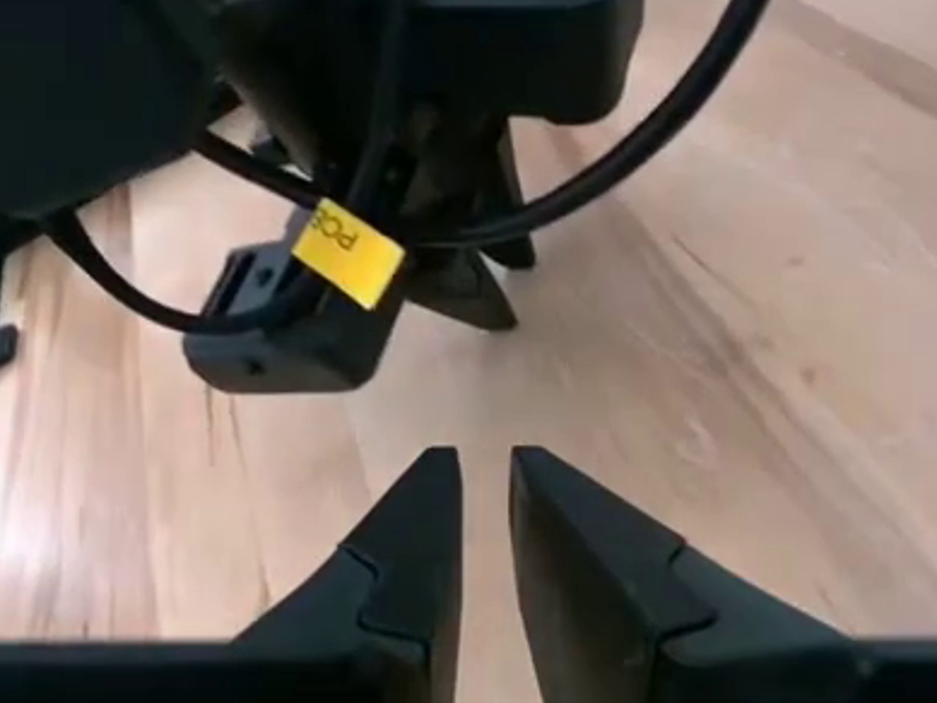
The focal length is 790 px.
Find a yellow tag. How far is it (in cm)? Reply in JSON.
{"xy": [343, 246], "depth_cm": 17.2}
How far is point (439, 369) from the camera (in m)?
0.284
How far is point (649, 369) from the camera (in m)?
0.244
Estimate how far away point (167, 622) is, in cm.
27.1
